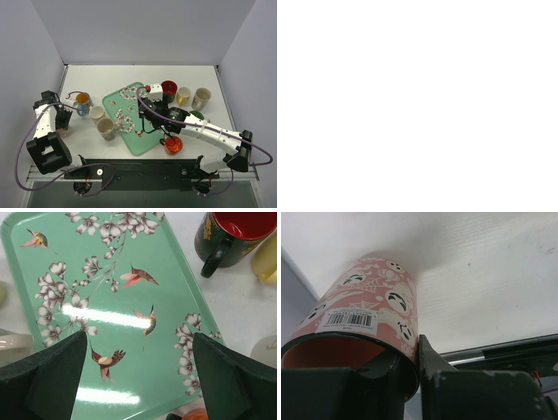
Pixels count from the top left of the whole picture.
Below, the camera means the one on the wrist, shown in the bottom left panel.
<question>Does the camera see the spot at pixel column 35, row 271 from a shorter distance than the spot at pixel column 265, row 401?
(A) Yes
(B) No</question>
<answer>(B) No</answer>
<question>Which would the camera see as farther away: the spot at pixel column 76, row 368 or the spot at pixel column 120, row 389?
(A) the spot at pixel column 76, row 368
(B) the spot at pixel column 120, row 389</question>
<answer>(B) the spot at pixel column 120, row 389</answer>
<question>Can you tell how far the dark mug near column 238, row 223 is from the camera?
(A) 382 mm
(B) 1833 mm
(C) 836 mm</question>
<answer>(A) 382 mm</answer>
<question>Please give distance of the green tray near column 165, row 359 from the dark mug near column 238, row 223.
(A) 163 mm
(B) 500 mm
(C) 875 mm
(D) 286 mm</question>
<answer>(D) 286 mm</answer>
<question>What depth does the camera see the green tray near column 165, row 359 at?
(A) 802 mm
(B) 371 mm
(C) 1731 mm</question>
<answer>(B) 371 mm</answer>
